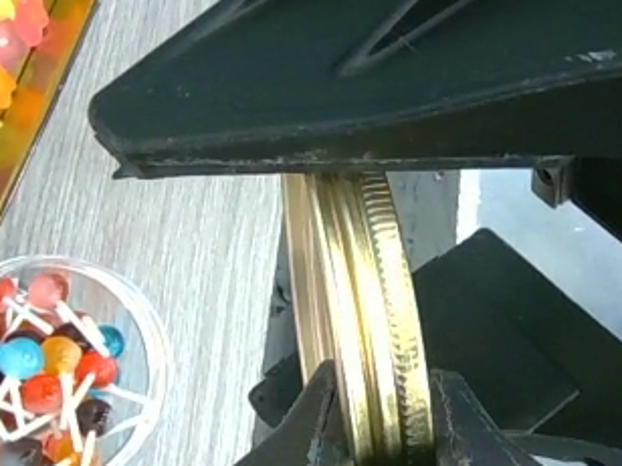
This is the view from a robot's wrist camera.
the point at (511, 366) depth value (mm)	182
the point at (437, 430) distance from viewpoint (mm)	108
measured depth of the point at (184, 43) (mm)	120
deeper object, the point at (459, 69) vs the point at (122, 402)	point at (122, 402)
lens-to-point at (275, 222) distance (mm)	431
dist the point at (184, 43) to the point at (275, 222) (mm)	312
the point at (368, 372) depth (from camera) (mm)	100
